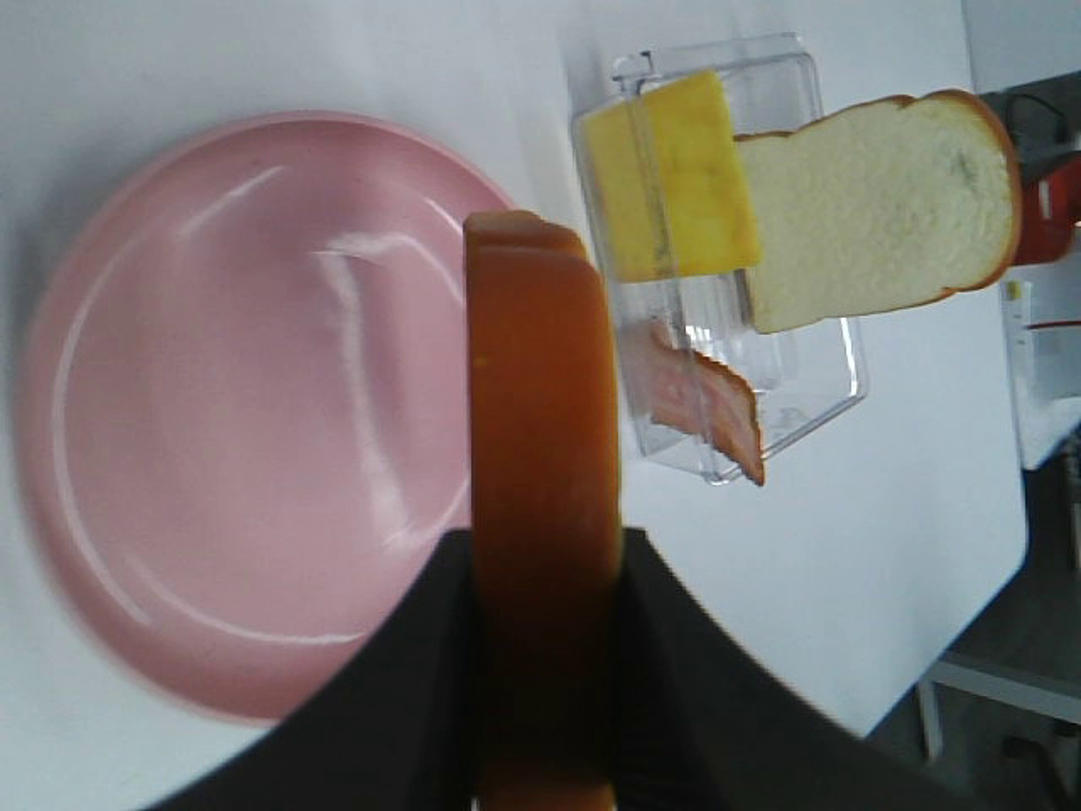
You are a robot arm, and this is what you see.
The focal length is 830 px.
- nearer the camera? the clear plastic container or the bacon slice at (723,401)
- the bacon slice
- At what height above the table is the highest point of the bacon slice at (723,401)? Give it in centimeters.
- around 9.5 cm
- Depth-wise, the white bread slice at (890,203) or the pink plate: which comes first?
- the pink plate
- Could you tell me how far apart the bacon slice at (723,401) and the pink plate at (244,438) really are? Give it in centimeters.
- around 19.6 cm
